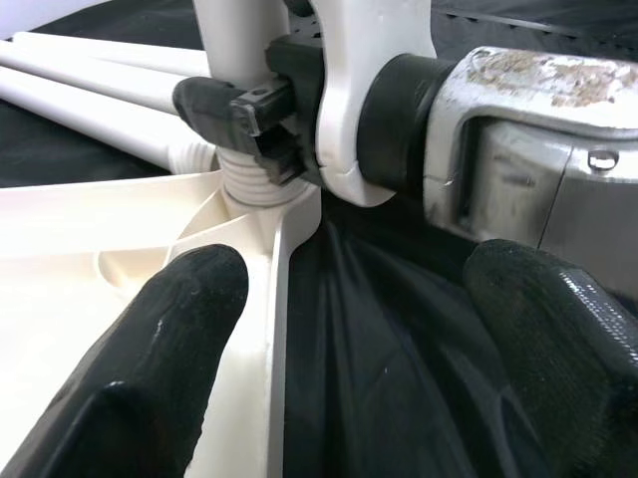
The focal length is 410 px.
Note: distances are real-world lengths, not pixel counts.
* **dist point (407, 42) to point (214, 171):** 5 inches
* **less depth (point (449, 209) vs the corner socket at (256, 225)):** point (449, 209)
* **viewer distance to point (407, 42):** 5 inches
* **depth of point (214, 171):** 8 inches
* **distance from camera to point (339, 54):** 4 inches
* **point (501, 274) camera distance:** 3 inches
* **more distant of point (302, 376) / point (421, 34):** point (302, 376)
